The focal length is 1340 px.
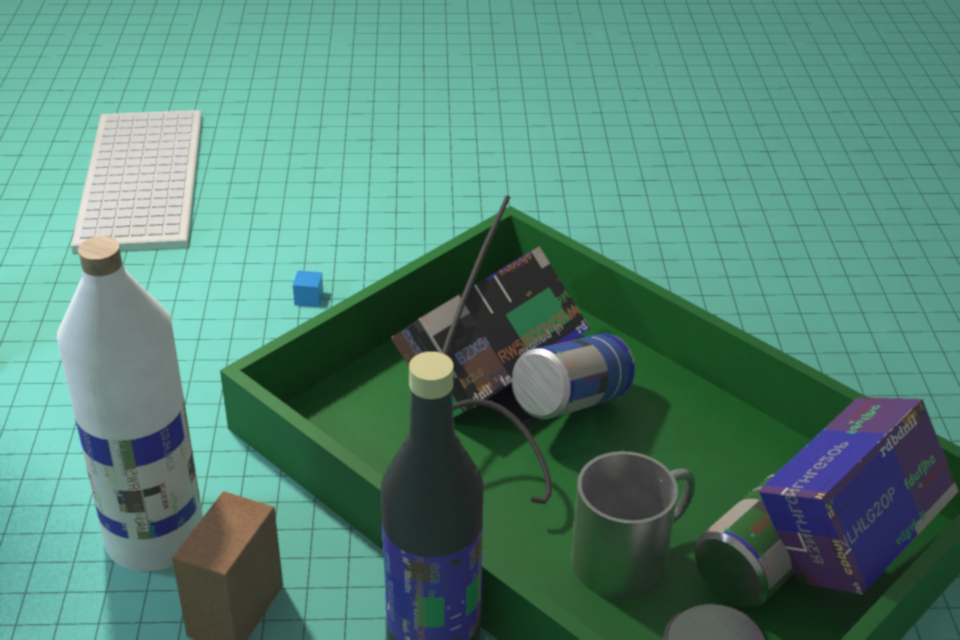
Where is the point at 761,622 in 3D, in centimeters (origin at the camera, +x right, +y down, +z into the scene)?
(23.6, 25.4, 111.9)

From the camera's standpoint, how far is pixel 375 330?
4.531ft

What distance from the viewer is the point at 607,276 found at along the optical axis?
1.400m

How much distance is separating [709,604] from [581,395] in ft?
0.788

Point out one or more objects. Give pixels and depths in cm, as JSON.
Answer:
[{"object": "box", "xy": [497, 326], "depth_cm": 129.4}]

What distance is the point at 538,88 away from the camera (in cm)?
185.3

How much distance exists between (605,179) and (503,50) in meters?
0.369

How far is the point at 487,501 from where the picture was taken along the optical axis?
122.4 centimetres

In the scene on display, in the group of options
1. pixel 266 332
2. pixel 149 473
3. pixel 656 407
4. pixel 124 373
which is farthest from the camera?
pixel 266 332

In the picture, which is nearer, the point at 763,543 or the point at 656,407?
the point at 763,543

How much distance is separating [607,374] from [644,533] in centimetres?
22.0

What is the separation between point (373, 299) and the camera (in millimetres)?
1355

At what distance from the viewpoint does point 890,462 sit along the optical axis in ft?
3.562

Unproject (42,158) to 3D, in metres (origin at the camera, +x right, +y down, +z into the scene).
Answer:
(-0.553, -0.204, 1.687)

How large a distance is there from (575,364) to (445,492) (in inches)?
12.55

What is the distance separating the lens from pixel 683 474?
1.143 metres

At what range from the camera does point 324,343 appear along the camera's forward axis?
1.329 m

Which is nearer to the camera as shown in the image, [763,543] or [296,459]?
[763,543]
